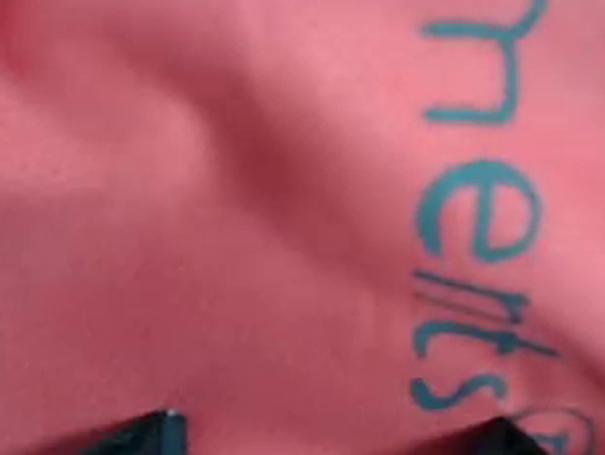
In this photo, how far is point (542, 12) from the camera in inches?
4.28

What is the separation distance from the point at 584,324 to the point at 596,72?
2.9 centimetres

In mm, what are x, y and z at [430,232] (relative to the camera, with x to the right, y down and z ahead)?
(15, 1, 104)

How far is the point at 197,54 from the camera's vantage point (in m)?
0.10

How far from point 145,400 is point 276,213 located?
3.4 cm

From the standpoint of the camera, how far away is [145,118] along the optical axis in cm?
9.8

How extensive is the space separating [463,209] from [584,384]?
0.03m

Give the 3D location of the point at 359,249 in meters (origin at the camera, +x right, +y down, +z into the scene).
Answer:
(0.007, 0.003, 0.106)

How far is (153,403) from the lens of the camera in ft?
0.38

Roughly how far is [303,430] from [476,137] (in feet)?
0.15

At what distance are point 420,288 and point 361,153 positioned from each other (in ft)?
0.07

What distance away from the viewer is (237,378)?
0.376 feet

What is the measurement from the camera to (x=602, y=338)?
0.11m

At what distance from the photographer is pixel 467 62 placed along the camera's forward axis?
10.2 cm

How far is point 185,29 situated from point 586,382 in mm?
69

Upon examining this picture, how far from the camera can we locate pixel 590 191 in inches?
4.18

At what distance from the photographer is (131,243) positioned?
0.10m

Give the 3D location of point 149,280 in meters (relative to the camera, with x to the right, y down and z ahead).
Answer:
(-0.019, 0.006, 0.106)
